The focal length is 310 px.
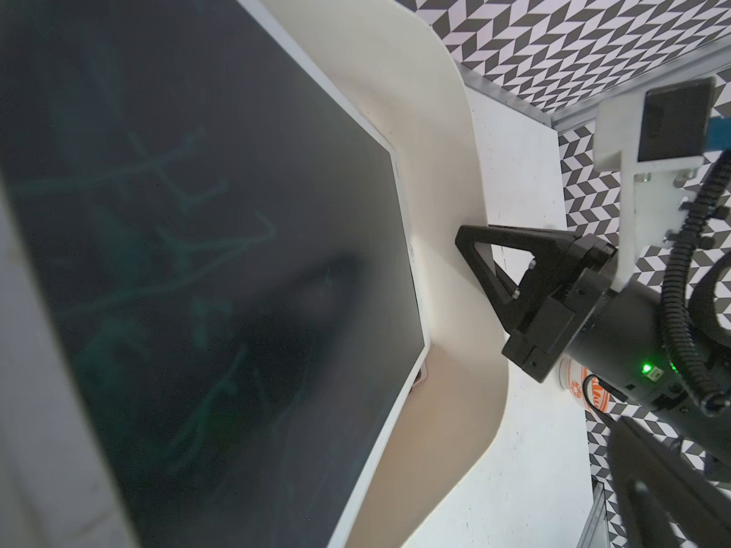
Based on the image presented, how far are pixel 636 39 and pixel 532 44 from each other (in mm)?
161

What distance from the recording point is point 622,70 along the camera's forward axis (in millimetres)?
466

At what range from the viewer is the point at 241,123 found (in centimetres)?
8.9

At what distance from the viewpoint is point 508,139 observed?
1.577ft

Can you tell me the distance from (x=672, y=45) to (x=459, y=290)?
1.786 ft

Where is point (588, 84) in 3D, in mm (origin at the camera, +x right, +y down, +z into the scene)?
(382, -305, 492)

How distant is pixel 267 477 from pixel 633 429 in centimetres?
9.8

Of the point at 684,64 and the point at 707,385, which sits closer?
the point at 707,385

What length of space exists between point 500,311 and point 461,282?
0.04 metres

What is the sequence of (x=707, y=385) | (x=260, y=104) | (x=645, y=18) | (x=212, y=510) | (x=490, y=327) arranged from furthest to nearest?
1. (x=645, y=18)
2. (x=490, y=327)
3. (x=707, y=385)
4. (x=260, y=104)
5. (x=212, y=510)

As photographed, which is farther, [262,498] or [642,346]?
[642,346]

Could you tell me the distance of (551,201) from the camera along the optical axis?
0.58m

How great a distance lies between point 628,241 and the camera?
136mm

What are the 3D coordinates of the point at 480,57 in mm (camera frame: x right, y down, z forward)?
(157, -275, 406)

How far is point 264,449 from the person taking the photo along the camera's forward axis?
94mm

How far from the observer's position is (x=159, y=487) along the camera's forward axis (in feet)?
0.21

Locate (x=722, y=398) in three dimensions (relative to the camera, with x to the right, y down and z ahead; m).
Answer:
(0.155, 0.051, 0.116)

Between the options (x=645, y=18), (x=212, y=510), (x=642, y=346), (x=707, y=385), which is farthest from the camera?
(x=645, y=18)

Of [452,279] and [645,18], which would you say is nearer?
[452,279]

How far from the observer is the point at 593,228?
59.1 cm

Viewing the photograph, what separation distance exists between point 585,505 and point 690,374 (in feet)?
2.31

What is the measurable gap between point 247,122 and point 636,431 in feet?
0.41

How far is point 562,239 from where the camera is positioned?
0.17m
